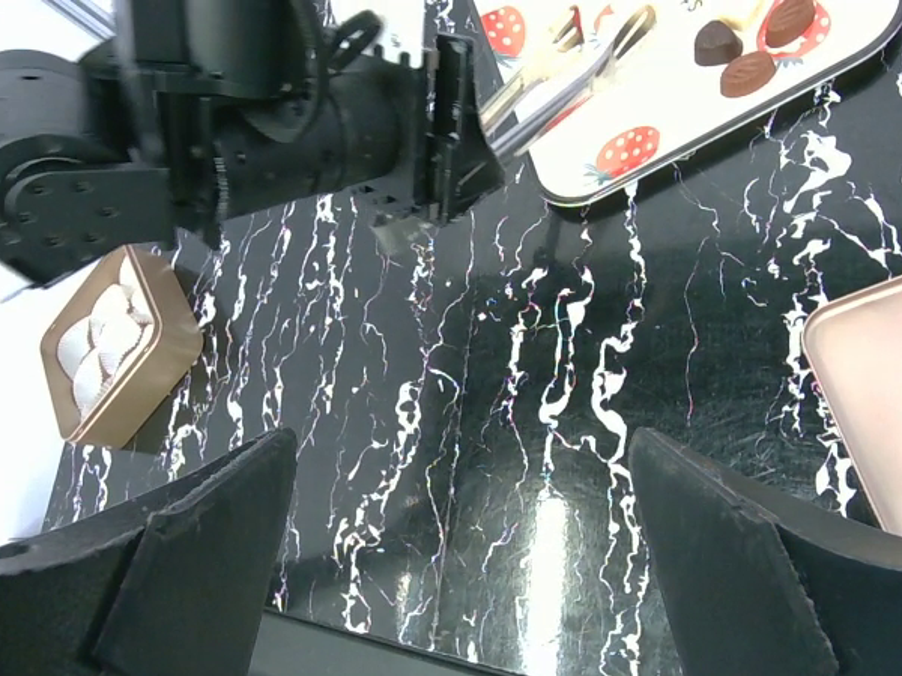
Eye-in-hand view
Best lateral move for the gripper to clear the tweezers at (593, 68): left.
For it to be horizontally centred in the picture, the tray at (663, 108) would have to travel to the left.
